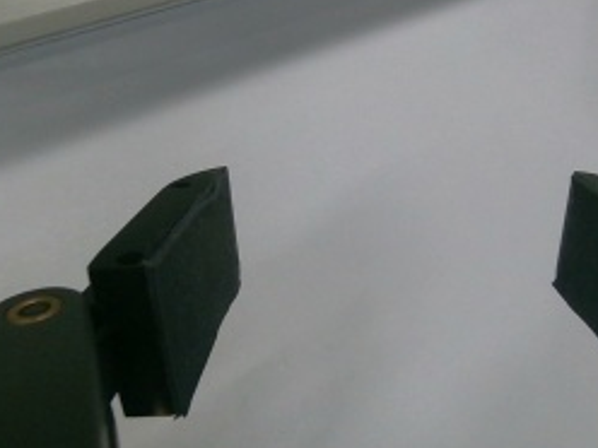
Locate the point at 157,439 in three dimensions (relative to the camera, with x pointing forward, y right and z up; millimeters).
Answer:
(148, -38, -59)

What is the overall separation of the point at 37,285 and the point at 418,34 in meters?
0.190

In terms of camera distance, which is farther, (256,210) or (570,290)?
(256,210)

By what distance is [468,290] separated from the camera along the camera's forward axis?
18.3 cm

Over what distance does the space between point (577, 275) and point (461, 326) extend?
0.275 ft

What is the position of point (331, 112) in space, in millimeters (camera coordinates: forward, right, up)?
(214, 14, 46)

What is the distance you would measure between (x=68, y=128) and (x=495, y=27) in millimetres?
204

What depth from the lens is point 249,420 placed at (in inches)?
6.05

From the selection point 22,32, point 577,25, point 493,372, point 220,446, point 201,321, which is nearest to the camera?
point 201,321

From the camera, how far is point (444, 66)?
23.7cm

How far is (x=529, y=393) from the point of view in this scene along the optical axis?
0.168 m

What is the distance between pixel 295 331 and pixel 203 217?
0.083 metres

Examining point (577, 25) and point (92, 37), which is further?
point (577, 25)

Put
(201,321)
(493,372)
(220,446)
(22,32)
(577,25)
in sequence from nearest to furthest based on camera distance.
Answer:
(201,321) → (220,446) → (493,372) → (22,32) → (577,25)

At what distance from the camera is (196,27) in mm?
225

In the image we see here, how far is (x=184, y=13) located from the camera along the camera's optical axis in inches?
8.96

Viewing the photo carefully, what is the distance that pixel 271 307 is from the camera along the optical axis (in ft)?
0.561

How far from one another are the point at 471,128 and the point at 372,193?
0.200ft

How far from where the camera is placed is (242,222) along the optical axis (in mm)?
184

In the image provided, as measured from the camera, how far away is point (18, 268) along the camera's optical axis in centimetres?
16.7

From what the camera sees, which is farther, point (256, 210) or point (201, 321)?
point (256, 210)

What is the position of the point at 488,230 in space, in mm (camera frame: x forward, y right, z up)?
(197, 74, -2)

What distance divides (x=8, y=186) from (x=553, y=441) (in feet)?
0.637
